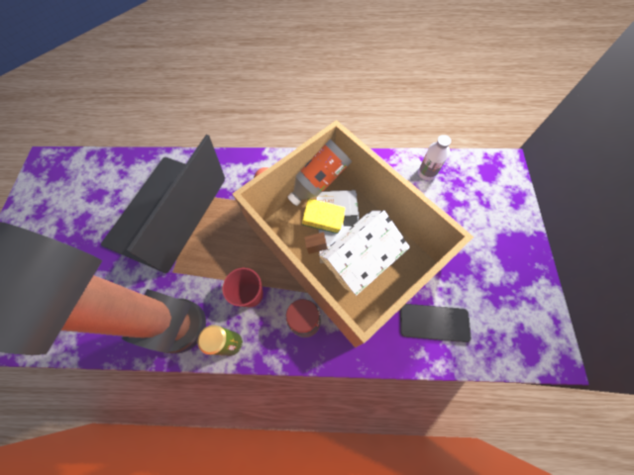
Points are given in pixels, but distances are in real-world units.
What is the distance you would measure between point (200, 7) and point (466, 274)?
2.578m

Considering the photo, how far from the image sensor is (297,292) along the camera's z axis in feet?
2.413

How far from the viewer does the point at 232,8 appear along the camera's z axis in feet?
7.168

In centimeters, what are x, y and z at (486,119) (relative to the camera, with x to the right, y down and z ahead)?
(96.9, -67.5, 173.7)

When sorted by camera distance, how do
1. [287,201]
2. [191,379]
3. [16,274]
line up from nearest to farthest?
[16,274]
[287,201]
[191,379]

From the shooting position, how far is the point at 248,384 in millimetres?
1242

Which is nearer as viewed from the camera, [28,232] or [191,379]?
[28,232]

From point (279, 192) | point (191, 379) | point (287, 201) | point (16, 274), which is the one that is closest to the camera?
point (16, 274)

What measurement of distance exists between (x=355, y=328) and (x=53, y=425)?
4.654 ft

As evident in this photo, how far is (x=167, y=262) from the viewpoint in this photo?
0.737 m

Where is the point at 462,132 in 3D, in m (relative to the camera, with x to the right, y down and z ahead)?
(0.813, -0.591, 1.707)

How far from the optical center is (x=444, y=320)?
694 mm

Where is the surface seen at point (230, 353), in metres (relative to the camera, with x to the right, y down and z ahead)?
(-0.182, 0.245, 0.641)

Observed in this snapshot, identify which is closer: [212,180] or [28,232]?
[28,232]

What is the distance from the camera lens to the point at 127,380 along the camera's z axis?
1.260 metres

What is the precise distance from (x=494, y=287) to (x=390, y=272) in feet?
0.811

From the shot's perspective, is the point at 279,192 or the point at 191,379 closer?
the point at 279,192

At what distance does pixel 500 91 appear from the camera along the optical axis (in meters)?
1.815

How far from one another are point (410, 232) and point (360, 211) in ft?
0.465

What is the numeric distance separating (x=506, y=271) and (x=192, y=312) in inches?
29.53

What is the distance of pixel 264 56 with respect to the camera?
1983 millimetres

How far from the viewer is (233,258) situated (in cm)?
77.3

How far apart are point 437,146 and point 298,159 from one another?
0.343 metres
